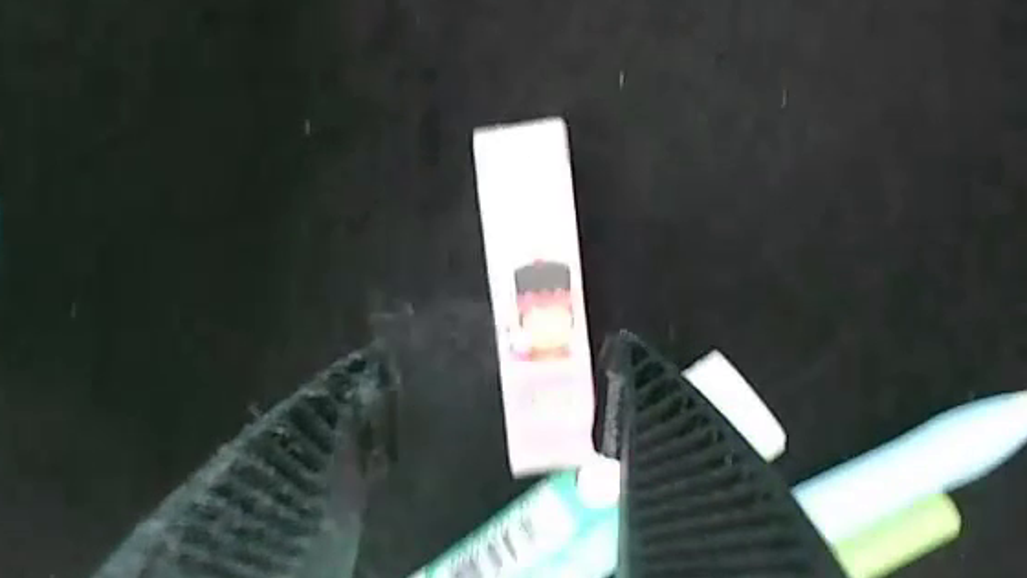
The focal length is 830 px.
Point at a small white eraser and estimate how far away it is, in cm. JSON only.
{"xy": [523, 158], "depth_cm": 14.7}
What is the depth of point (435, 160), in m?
0.16
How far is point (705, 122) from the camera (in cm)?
15.9
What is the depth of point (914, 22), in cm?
15.5
